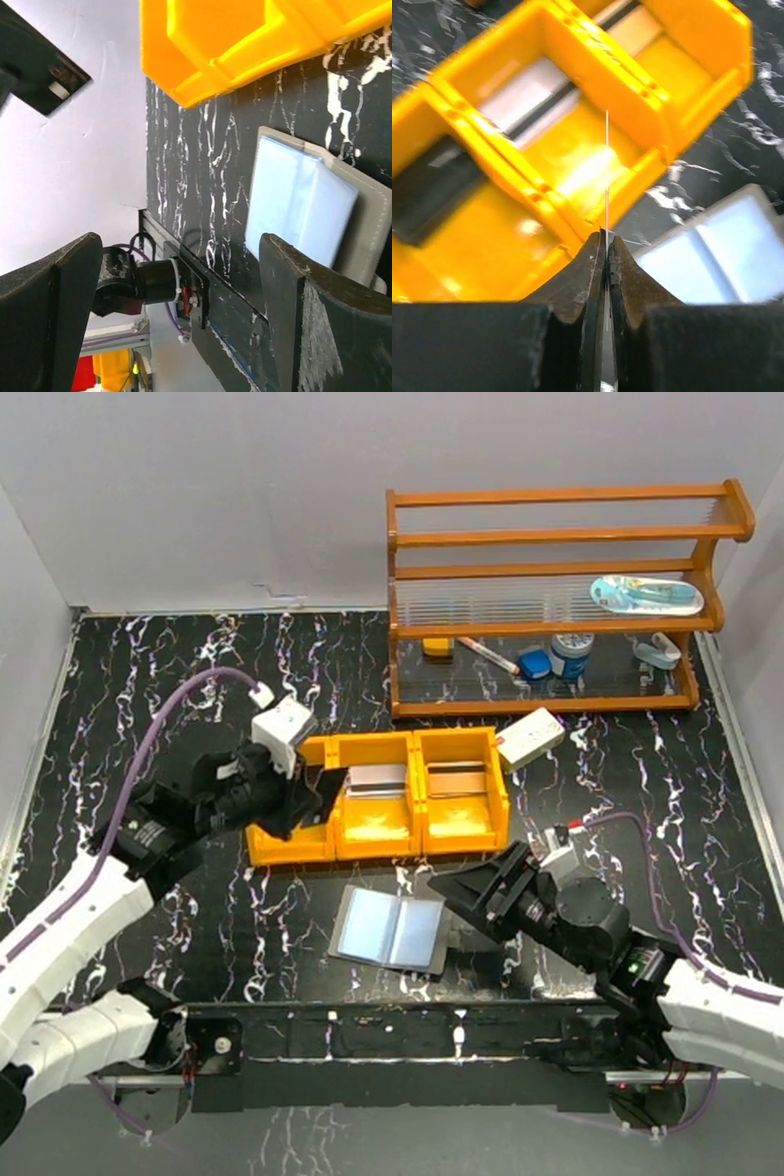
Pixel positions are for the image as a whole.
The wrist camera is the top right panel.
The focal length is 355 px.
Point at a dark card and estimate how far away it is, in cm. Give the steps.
Location: (423, 200)
Endpoints: (406, 167), (449, 216)
Span in pixels = sqrt((449 - 406)**2 + (216 - 167)**2) = 65 px
True span ~ 5.5 cm
Depth = focal length * true span / span in pixels = 355 * 5.5 / 65 = 30.0 cm
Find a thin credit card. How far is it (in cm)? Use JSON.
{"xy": [607, 163], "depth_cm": 34.9}
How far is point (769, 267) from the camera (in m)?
0.329
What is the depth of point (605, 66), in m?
0.288
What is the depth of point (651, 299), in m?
0.082
